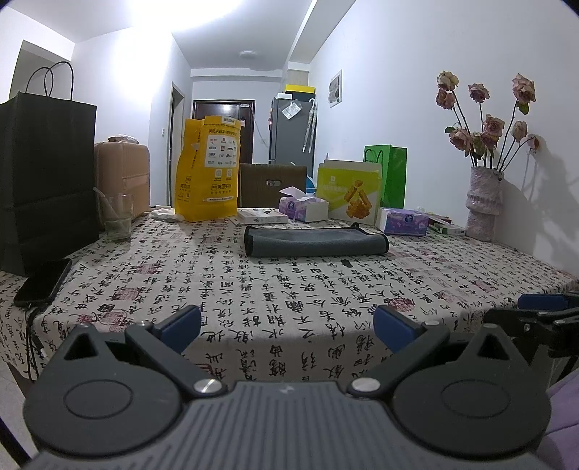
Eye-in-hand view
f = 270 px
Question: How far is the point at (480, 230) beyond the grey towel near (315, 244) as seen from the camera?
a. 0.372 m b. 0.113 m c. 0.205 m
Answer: c. 0.205 m

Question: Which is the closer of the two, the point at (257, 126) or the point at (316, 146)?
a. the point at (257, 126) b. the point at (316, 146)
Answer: b. the point at (316, 146)

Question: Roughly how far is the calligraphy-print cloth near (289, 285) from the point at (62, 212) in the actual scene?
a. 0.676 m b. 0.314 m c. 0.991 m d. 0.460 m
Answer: d. 0.460 m

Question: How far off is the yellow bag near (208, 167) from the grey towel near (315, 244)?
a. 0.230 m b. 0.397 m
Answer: b. 0.397 m

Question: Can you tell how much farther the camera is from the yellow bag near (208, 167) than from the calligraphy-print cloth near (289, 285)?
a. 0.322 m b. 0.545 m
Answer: a. 0.322 m

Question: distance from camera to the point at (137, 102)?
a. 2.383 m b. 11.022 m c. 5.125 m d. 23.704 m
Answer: a. 2.383 m

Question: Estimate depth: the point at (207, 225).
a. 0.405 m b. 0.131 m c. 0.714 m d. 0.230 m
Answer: c. 0.714 m

